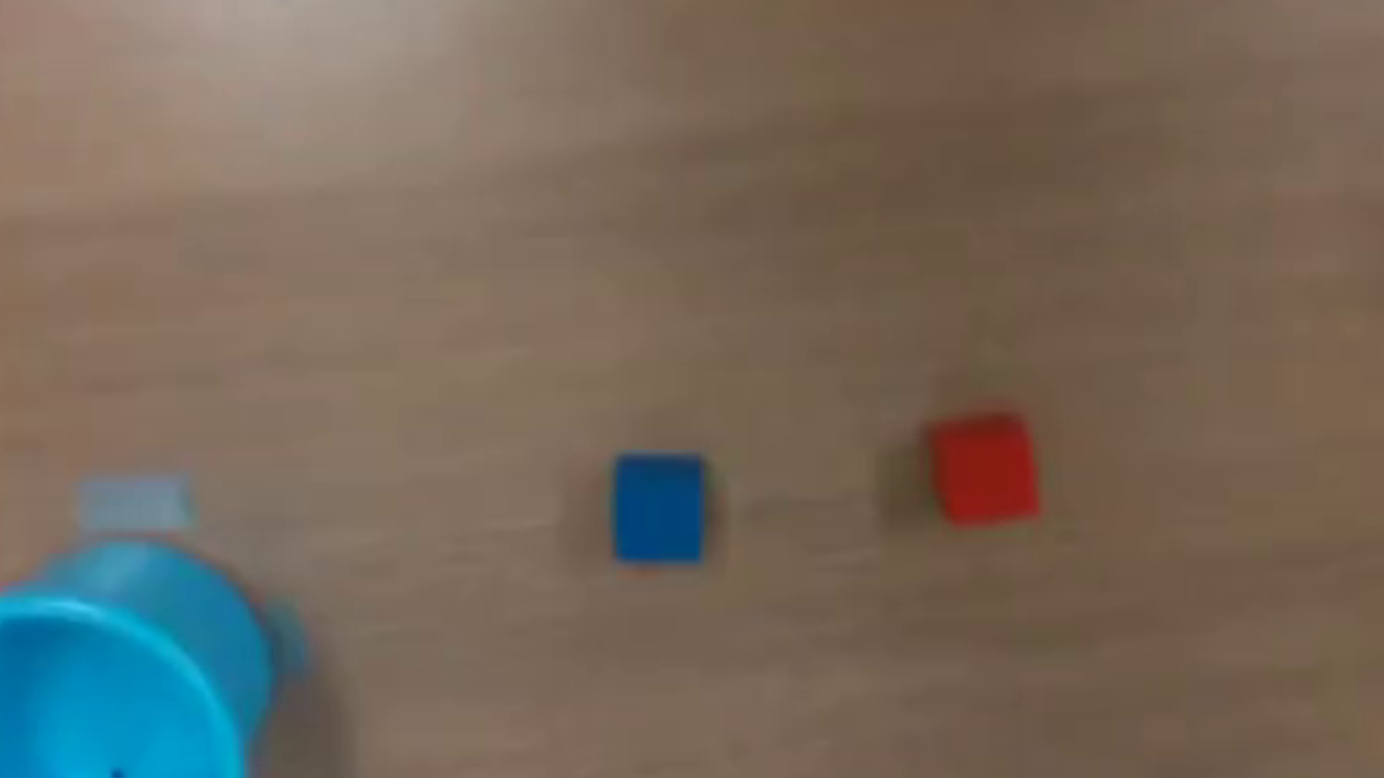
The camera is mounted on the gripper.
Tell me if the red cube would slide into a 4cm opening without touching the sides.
Yes

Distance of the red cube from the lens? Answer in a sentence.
I'd say 47.5cm.

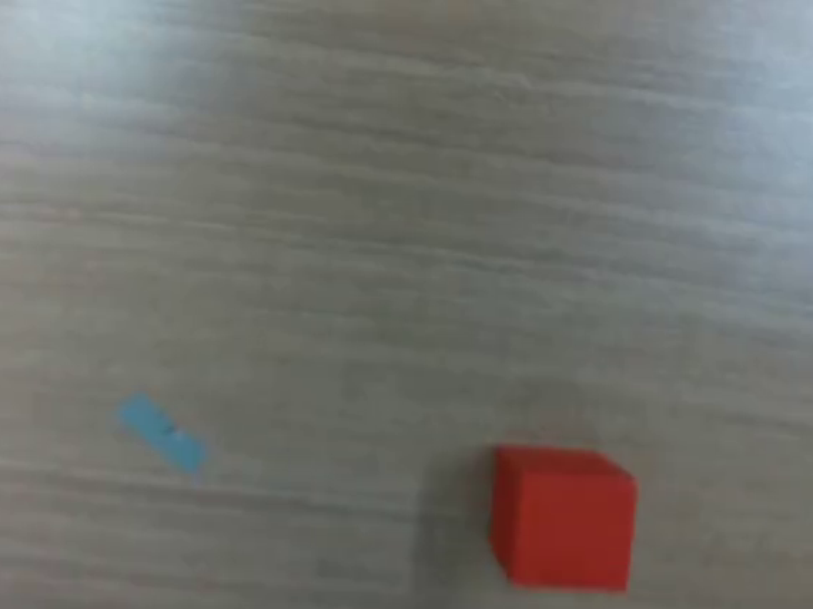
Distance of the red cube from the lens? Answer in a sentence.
I'd say 18.9cm.

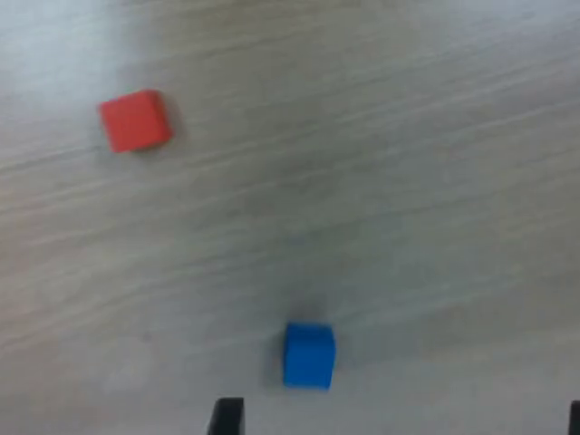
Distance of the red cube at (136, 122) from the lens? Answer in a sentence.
I'd say 26.8cm.

